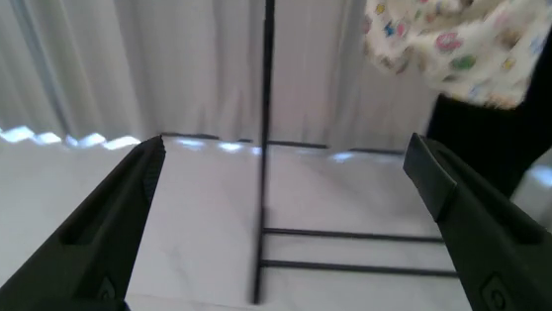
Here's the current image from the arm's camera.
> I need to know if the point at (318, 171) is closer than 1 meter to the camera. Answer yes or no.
no
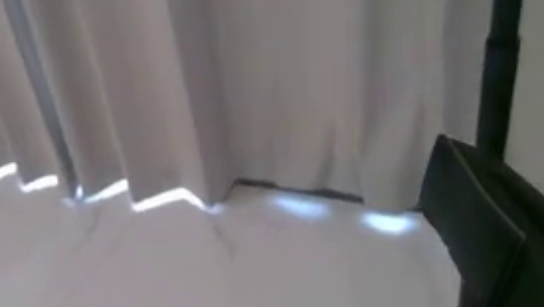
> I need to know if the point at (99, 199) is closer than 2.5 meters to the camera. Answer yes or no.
yes
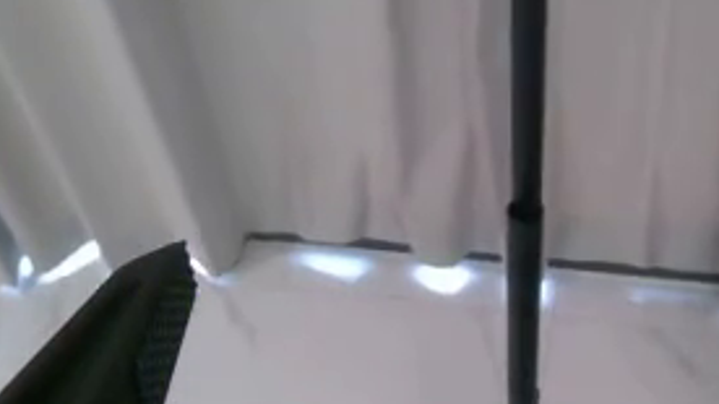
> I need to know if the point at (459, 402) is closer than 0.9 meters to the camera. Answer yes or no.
no
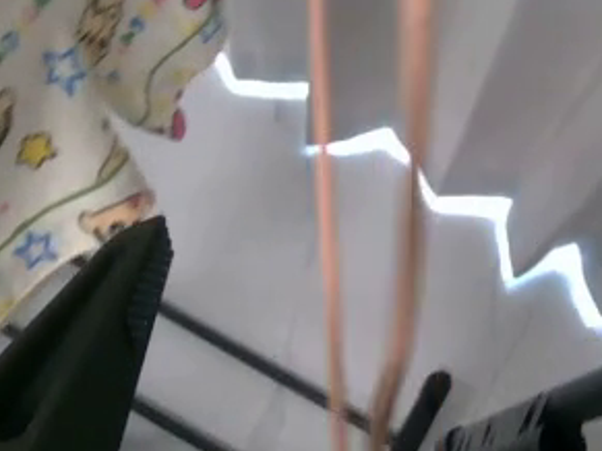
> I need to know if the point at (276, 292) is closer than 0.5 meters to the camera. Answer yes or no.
no
